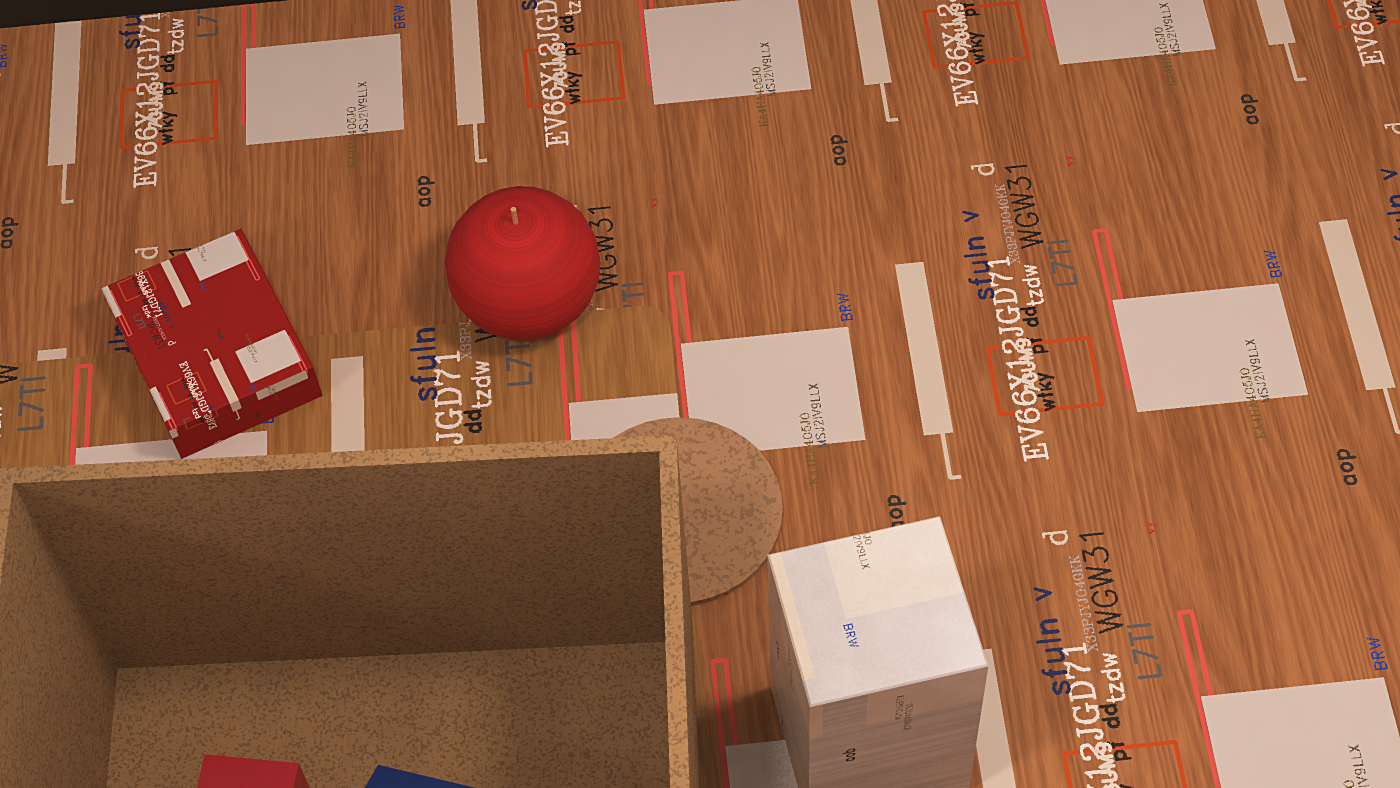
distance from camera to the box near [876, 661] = 92.5 cm
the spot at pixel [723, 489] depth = 110.4 cm
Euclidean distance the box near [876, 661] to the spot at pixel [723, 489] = 19.7 cm
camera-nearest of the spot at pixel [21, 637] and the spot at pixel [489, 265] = The spot at pixel [21, 637]
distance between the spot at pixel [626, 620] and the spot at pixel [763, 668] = 6.5 cm
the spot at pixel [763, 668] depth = 106.3 cm
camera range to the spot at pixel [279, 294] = 117.4 cm
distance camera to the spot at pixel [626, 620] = 104.7 cm
